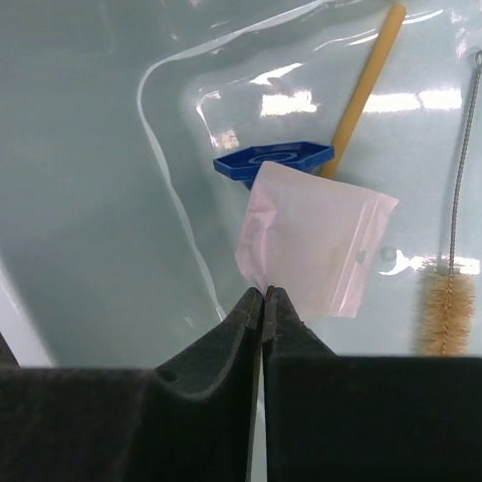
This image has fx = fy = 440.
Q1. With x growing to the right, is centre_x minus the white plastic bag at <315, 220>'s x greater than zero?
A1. No

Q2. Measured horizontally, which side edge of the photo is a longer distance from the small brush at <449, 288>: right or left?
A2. Left

